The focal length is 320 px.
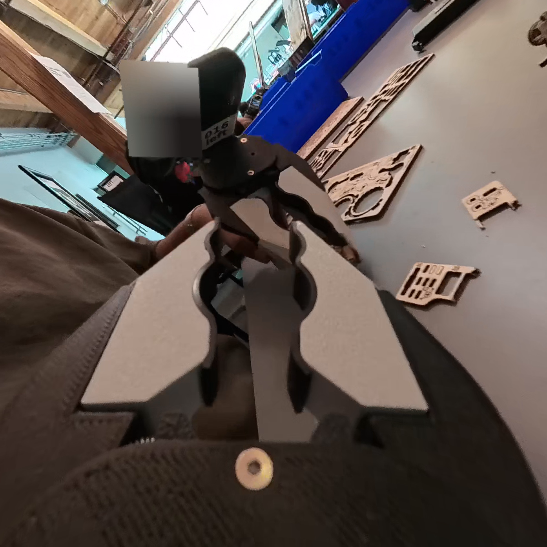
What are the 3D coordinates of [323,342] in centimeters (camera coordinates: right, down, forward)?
(1.2, 1.6, 7.8)

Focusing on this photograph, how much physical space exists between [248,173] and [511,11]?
1.119 ft

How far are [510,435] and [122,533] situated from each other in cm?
6.7

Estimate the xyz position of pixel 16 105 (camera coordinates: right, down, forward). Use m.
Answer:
(-3.243, -2.115, 3.642)

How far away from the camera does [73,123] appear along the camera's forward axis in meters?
1.713

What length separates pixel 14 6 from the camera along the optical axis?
272.7cm

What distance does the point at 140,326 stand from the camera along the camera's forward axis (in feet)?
0.260

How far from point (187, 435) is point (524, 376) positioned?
0.133 m

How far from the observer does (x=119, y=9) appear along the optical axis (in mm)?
4529

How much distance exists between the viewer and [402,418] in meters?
0.065

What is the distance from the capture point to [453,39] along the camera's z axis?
15.87 inches

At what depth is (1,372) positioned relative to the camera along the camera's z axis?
0.204 metres

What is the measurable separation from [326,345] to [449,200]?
0.634 ft

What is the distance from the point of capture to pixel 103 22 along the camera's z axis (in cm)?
442.7

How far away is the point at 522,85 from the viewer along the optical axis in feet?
0.791

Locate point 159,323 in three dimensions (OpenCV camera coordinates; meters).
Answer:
(-0.029, 0.012, 0.080)
